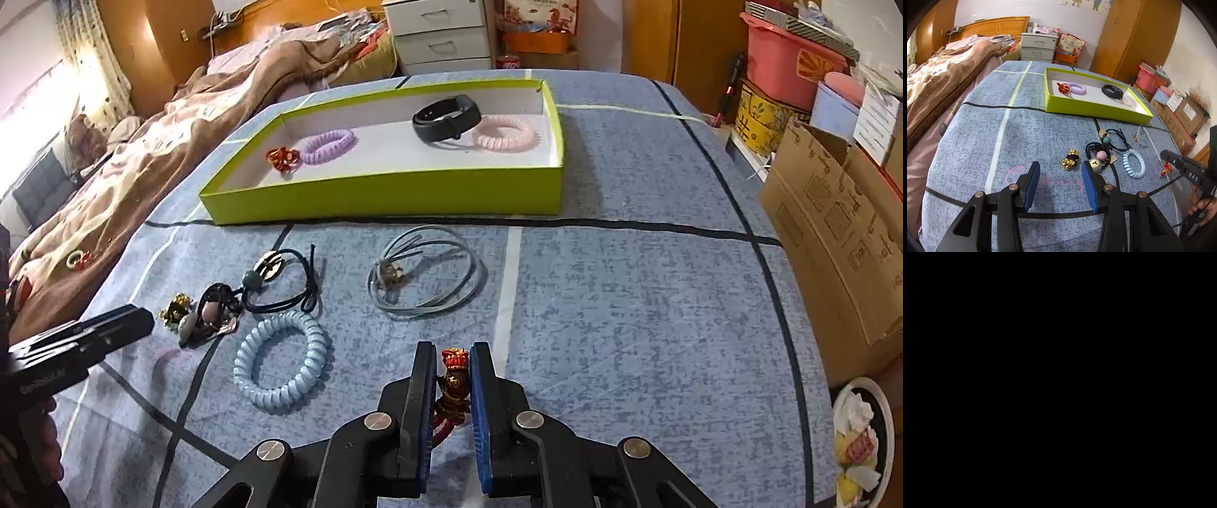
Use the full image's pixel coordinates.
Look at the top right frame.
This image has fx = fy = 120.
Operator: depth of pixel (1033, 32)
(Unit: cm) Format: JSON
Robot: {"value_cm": 106.3}
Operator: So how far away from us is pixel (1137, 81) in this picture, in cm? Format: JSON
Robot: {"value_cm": 92.7}
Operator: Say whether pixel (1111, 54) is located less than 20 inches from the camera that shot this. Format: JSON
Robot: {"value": false}
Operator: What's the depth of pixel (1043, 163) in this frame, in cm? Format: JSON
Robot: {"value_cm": 14.0}
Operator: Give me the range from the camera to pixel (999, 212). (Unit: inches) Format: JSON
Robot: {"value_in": 2.0}
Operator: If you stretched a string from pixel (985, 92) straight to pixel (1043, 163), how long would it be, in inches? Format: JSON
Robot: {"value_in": 7.5}
